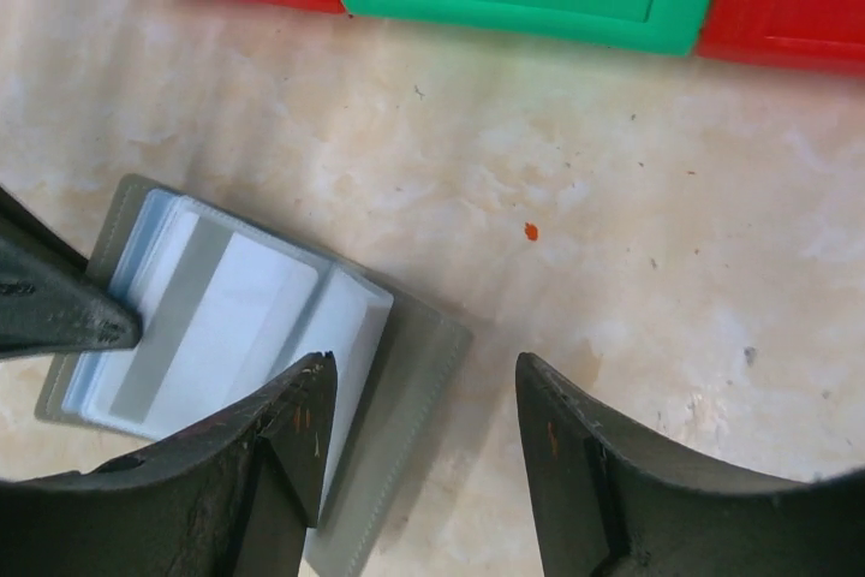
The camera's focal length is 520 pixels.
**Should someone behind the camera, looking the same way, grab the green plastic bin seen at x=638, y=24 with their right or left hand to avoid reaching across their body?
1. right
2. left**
1

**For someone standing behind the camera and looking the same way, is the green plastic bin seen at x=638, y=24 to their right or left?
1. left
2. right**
2

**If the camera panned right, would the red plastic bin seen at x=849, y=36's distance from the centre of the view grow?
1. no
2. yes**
1

